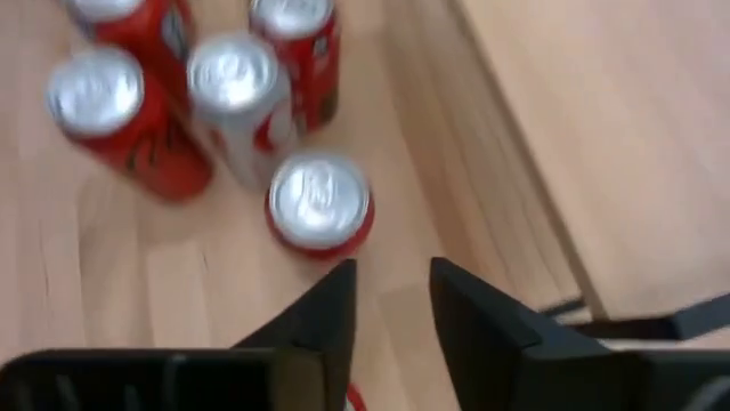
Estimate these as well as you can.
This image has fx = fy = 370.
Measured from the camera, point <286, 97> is 0.239 metres away.
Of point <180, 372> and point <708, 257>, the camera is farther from point <708, 257>.
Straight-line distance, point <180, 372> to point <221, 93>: 0.210 metres.
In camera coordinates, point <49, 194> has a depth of 0.307 metres.
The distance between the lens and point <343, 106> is 0.359 metres.
